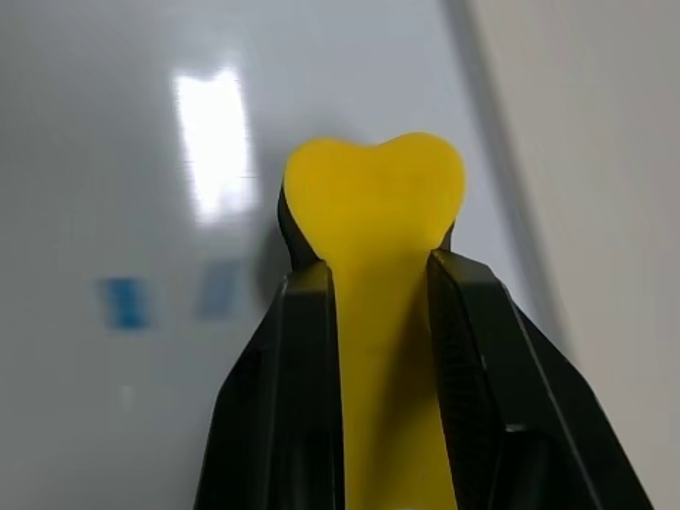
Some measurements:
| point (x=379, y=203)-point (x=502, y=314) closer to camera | Point (x=502, y=314) |
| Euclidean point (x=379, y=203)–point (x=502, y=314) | 1.3 in |
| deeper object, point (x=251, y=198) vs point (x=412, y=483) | Point (x=251, y=198) |
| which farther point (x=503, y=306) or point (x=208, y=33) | Point (x=208, y=33) |
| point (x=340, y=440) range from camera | 2.6 in |
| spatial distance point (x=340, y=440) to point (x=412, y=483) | 1.4 in |
